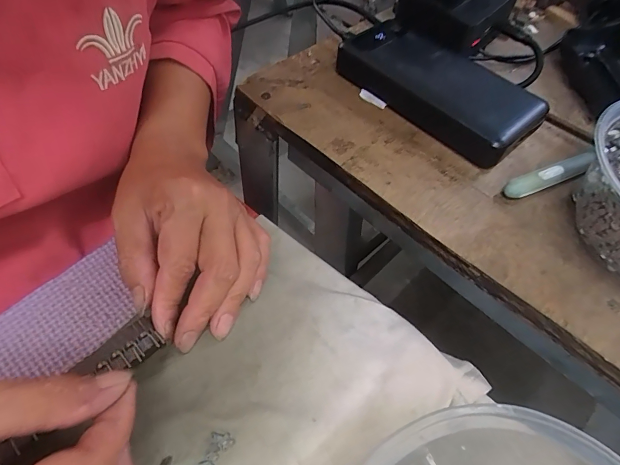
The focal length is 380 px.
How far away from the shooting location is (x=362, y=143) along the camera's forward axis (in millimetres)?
282

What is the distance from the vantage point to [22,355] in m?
0.209

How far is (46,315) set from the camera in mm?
222

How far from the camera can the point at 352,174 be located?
0.871 ft

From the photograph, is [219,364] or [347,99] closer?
[219,364]

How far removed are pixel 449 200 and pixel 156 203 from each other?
0.599 ft

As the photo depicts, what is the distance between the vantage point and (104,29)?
0.209m

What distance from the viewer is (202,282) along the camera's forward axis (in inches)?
8.13

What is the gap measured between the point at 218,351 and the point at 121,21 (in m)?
0.192

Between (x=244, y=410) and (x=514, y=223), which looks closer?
(x=244, y=410)

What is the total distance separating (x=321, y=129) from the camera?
0.287 m

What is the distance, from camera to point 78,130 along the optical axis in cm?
22.7

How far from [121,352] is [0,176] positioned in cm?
11.4

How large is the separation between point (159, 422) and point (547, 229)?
257 millimetres

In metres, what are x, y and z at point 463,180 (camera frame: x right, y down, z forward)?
(0.107, -0.036, 0.267)

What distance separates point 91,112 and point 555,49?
1.356ft

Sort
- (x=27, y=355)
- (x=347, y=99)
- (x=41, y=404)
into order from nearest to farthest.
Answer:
1. (x=41, y=404)
2. (x=27, y=355)
3. (x=347, y=99)

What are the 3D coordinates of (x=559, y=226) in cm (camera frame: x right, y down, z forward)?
(16.4, -0.4, 25.3)

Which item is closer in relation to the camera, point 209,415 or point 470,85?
point 209,415

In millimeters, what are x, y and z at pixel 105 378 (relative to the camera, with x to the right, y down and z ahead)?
(-90, 64, 168)

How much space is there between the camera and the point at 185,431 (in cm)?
19.1

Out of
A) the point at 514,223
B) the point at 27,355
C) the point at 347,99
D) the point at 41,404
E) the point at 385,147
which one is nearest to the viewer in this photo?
the point at 41,404

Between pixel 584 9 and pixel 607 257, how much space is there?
0.326 metres
